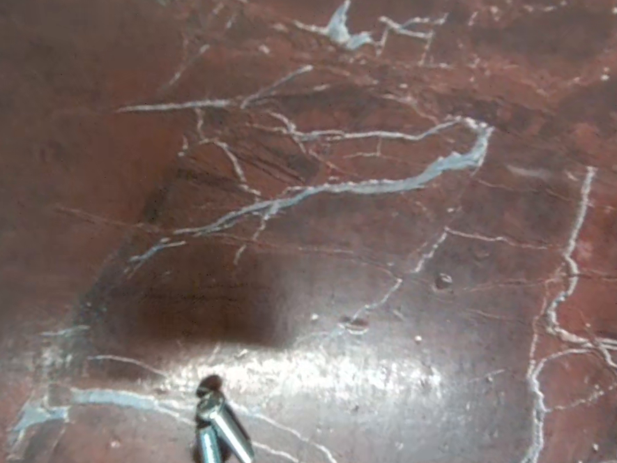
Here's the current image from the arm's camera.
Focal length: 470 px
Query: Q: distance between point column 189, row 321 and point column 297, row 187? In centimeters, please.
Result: About 4.1cm.
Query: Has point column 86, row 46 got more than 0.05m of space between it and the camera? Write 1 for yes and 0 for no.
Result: 1
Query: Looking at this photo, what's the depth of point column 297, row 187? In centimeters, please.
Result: About 11.4cm from the camera.
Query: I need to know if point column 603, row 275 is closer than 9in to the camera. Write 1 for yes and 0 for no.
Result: 1
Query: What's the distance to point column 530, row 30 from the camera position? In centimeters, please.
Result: Looks like 12.0cm.
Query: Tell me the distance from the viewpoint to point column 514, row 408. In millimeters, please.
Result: 148mm from the camera.
